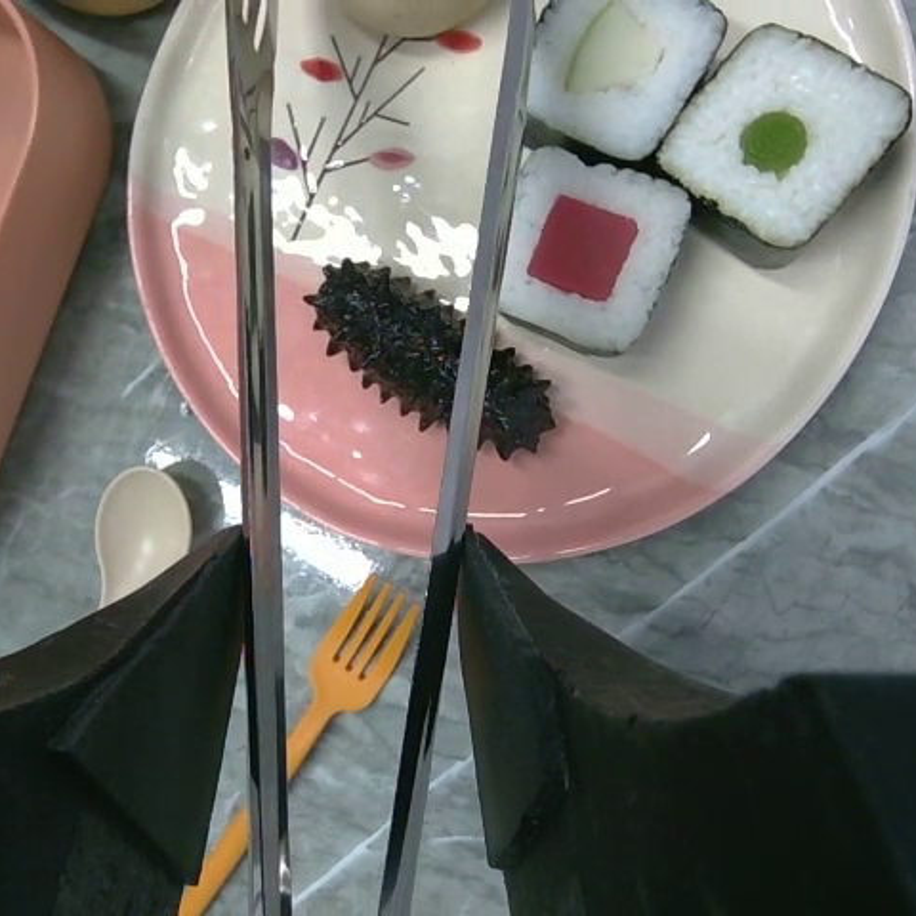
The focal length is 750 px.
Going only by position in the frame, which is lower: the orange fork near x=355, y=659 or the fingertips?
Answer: The orange fork near x=355, y=659.
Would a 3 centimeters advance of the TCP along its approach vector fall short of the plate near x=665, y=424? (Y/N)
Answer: Y.
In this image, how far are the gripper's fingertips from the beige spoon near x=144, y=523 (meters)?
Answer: 0.111 meters.
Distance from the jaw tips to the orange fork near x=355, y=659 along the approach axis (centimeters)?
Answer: 1.7 centimeters.
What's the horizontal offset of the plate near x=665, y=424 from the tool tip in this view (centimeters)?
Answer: Right by 8.1 centimeters.
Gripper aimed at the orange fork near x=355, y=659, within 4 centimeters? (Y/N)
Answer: N.
